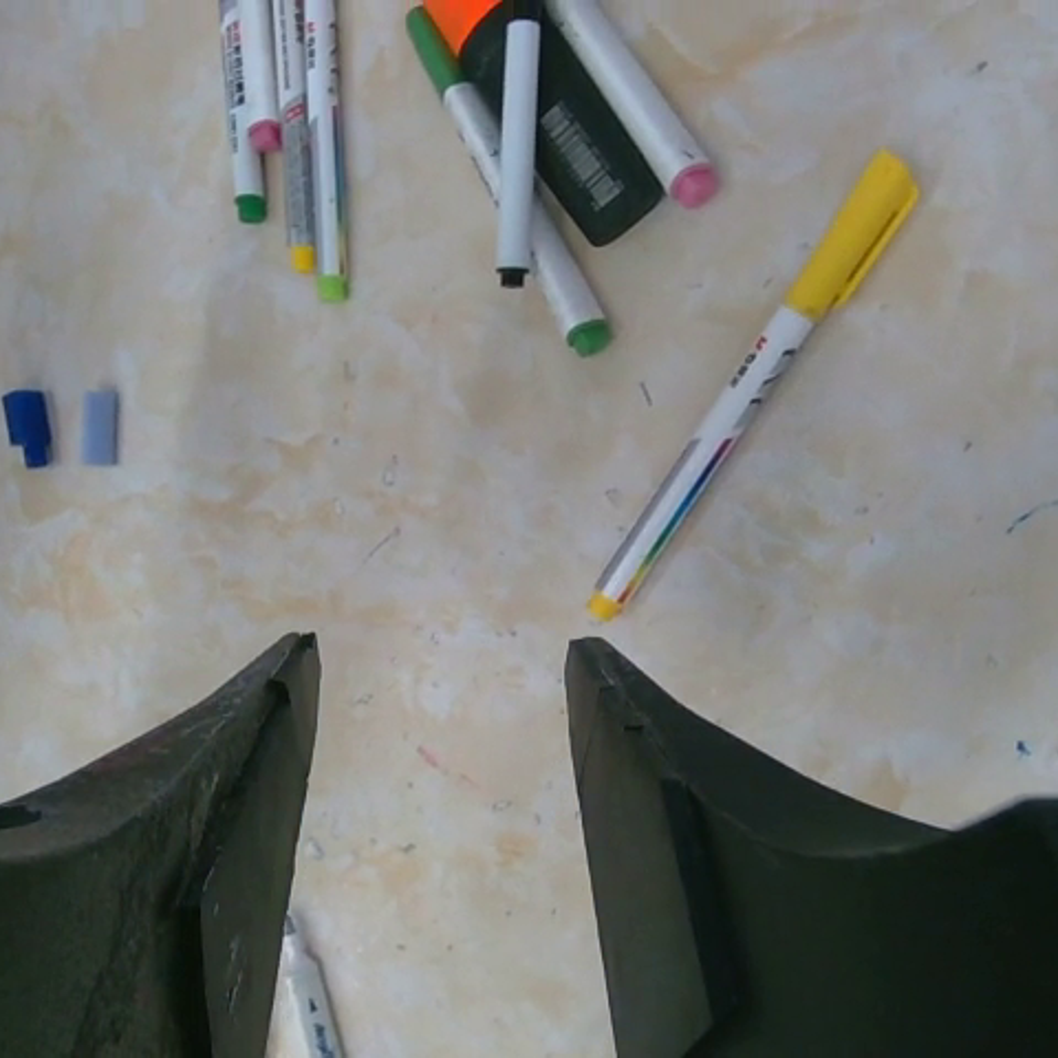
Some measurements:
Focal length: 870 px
**How far away from the viewer does the white pen at pixel (x=514, y=243) sit? Tell me briefly.**
24.4 cm.

**What's the actual width across the yellow cap at pixel (x=887, y=197)? Answer in a sentence.**
I'd say 1.5 cm.

**How far is the yellow cap at pixel (x=887, y=197) from me, looking through this camera? Tell me briefly.**
Depth: 20.9 cm.

**Could you tell me how far apart the yellow cap at pixel (x=887, y=197) and the white pen at pixel (x=514, y=243) really are? Answer in a sentence.**
I get 9.6 cm.

**Depth of the blue cap at pixel (x=23, y=406) from the viewer? Answer in a sentence.**
The depth is 36.8 cm.

